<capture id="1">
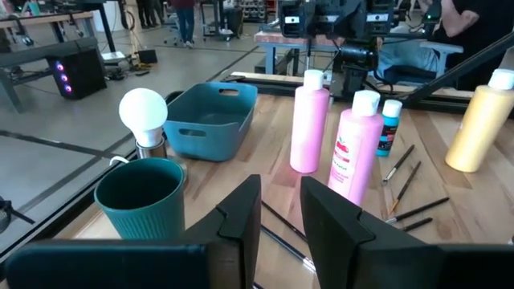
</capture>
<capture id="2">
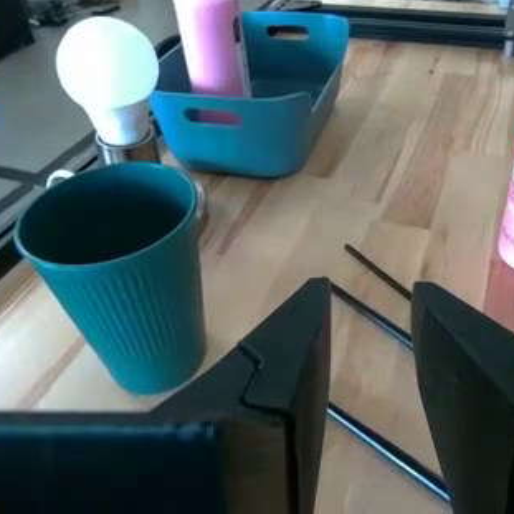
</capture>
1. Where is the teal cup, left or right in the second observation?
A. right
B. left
B
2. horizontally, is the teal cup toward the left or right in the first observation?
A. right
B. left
B
